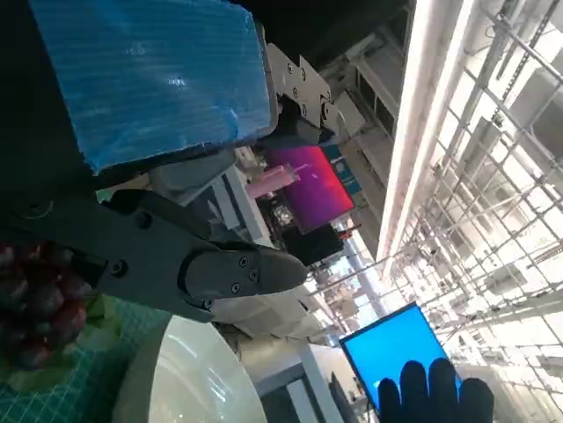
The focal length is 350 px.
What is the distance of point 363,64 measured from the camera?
417.7 cm

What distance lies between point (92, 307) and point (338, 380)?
1297mm

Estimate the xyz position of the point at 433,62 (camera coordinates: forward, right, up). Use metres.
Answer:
(3.056, 1.366, 1.352)

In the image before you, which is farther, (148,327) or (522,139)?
(522,139)

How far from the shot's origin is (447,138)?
3911 mm

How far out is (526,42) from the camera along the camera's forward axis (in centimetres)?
236.3

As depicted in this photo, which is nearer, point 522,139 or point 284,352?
point 522,139

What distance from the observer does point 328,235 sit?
2204 mm

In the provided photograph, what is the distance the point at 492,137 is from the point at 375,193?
1986 millimetres

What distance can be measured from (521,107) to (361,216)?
278.3cm

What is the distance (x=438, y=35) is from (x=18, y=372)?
3.365 meters

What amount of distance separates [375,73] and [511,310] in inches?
130.89

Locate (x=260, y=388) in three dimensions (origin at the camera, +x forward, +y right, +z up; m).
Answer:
(1.574, -0.089, -0.799)

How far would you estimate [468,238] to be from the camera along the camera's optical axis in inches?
176.69

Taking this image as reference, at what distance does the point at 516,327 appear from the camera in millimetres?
4388

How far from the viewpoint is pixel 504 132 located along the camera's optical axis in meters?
2.999

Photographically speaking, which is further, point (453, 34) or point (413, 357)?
point (453, 34)

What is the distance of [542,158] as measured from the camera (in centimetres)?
275.4

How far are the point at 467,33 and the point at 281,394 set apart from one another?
2831mm

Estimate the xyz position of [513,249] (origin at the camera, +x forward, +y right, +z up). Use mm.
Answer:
(3876, 2643, -409)

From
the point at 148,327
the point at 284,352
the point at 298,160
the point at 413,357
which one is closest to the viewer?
the point at 148,327

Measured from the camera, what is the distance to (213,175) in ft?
5.042

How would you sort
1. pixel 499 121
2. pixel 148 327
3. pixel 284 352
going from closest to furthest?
1. pixel 148 327
2. pixel 499 121
3. pixel 284 352
